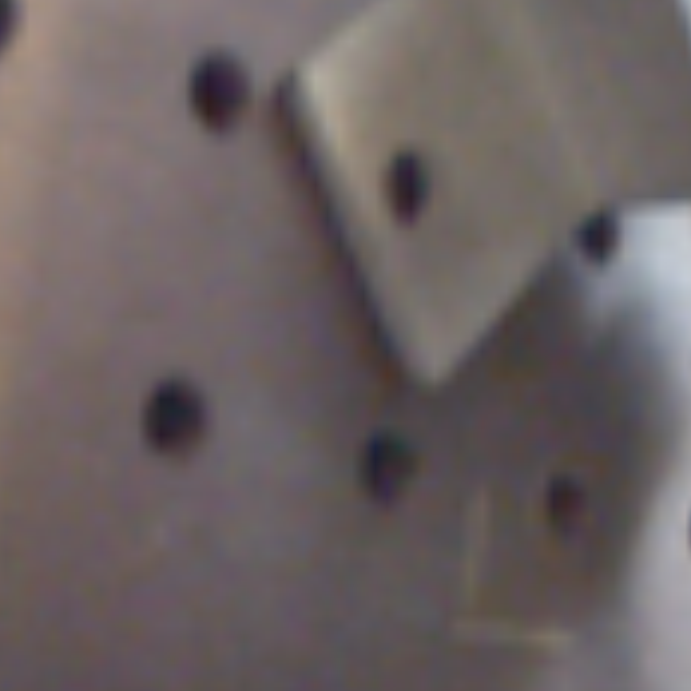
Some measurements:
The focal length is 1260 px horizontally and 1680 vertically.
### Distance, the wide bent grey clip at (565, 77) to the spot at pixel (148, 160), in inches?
1.8 inches

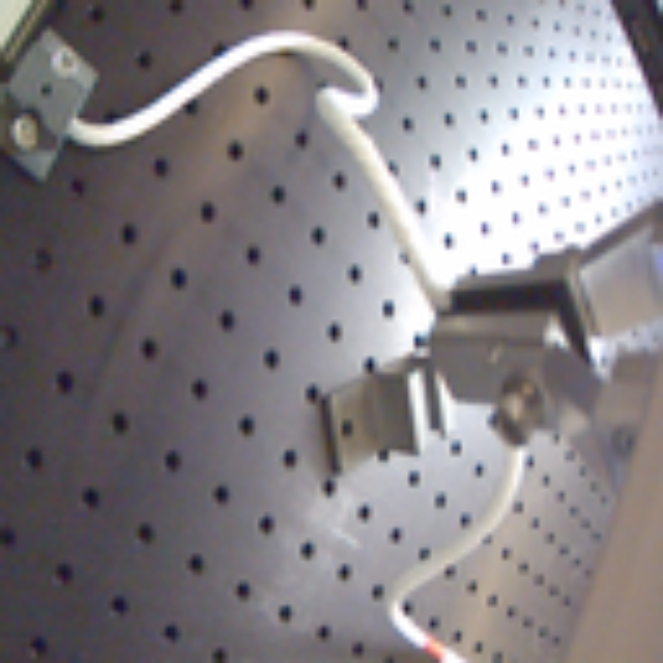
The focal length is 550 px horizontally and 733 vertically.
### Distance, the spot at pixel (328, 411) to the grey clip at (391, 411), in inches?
1.2 inches

